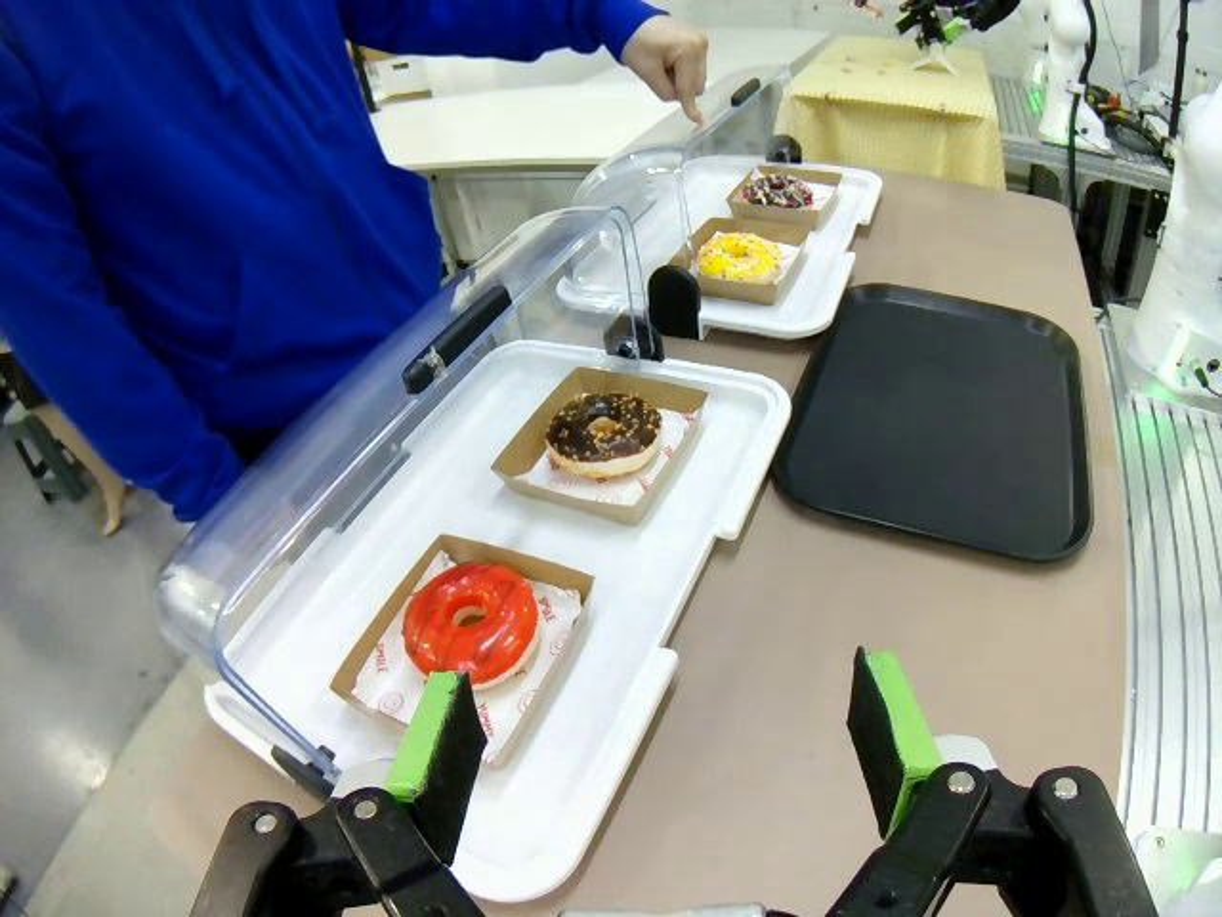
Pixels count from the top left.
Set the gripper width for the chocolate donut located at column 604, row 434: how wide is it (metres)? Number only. 0.092
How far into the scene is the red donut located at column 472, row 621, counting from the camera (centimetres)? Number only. 44.3
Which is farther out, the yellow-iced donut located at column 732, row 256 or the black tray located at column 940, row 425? yellow-iced donut
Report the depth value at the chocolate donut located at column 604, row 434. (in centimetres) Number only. 55.9
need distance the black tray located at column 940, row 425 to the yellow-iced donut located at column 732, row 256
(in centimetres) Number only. 31.0
